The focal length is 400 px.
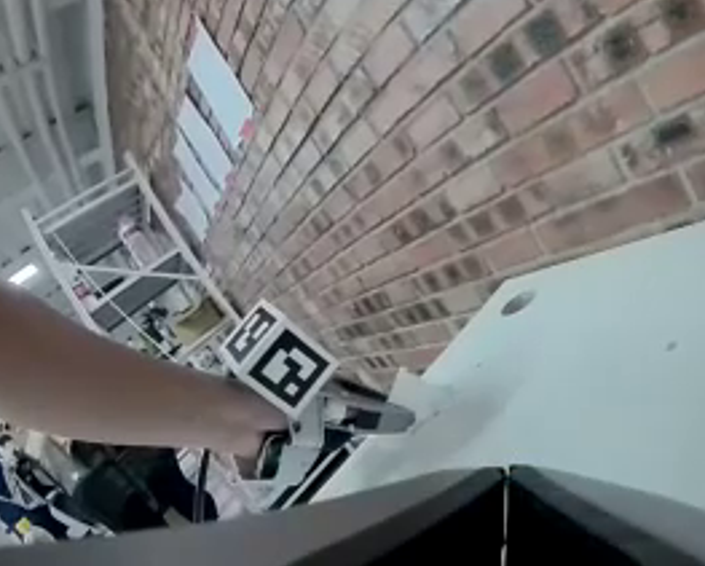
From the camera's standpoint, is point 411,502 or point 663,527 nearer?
point 663,527

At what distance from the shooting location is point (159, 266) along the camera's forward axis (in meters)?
2.156

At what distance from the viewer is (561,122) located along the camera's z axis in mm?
434

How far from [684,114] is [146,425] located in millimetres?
589

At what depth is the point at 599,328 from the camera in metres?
0.343

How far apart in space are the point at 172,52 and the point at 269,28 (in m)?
0.593

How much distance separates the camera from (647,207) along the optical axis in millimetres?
402

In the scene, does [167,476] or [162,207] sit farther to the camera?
[162,207]

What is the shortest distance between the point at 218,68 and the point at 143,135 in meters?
1.090

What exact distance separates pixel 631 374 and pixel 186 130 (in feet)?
4.926

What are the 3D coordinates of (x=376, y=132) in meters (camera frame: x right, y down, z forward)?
(0.033, -0.265, 0.707)

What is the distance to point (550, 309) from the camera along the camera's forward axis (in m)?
0.452

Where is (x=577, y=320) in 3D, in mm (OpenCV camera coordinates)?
(235, 42, 384)

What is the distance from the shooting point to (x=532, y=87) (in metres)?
0.439

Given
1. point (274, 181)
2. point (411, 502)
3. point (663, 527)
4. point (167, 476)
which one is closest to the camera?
point (663, 527)

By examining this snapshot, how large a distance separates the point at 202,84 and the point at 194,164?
0.434 m

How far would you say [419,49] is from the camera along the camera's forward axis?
0.539 m

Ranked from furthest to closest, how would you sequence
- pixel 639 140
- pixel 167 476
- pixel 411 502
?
pixel 167 476, pixel 639 140, pixel 411 502

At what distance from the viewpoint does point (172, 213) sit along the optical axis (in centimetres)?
217.1

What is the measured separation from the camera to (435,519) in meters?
0.073

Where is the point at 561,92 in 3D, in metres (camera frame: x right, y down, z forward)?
(0.237, -0.235, 0.413)

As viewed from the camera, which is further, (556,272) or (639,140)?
(556,272)

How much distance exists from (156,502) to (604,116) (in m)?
2.070
